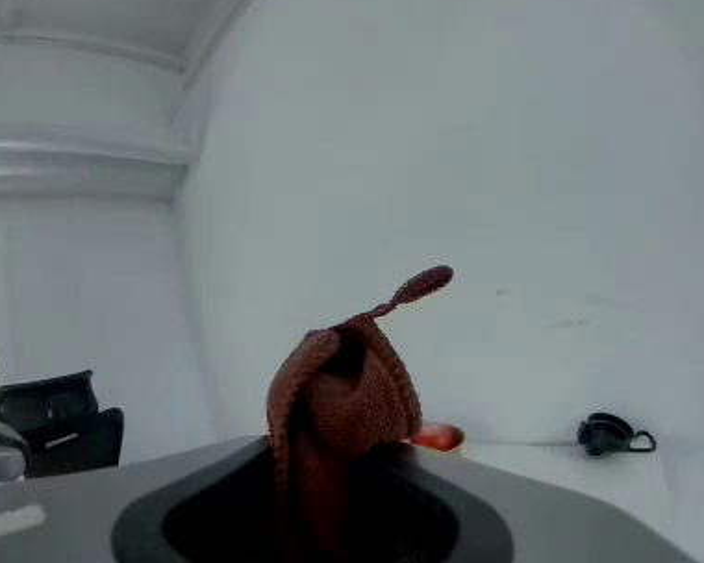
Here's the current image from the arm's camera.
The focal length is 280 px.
the cloth @ (336,452) z distance from camera: 8.3cm
farther from lens, pixel (121,326) or pixel (288,84): Pixel (121,326)
lens-to-pixel (352,82) distance: 64.0cm
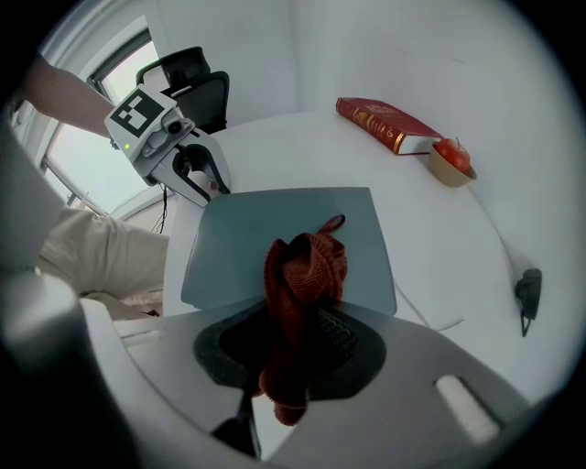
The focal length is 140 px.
the rust knitted cloth @ (303,267) z distance from camera: 9.2cm
farther from lens, pixel (259,133) or pixel (294,267): Pixel (259,133)
lens-to-pixel (212,138) distance: 16.6cm
